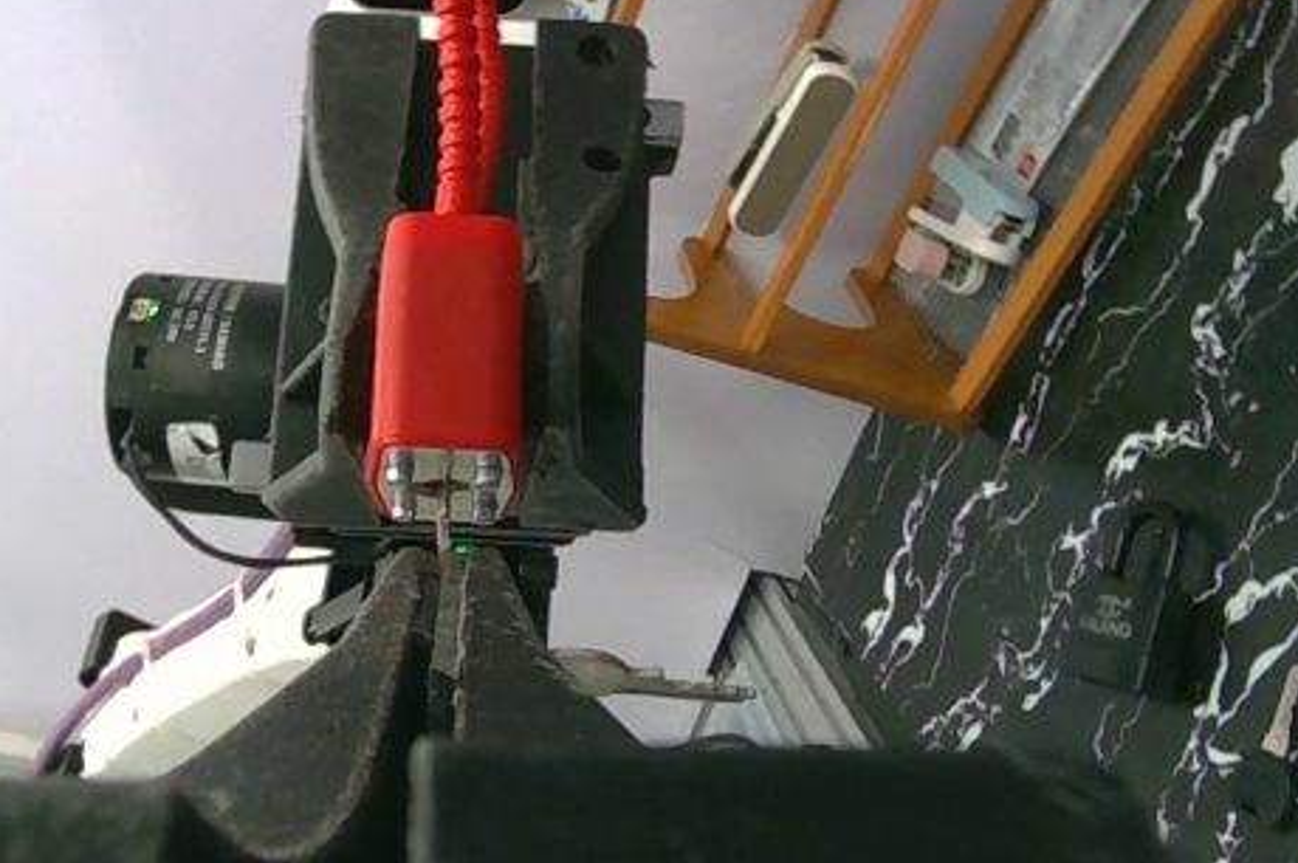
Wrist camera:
Q1. Which image half, left or right, should the arm drop a lid in so it is on the other side from the black padlock?
A1. Left.

Q2. Facing the same way as the lens, would the black padlock be off to your left or right?
A2. Right.

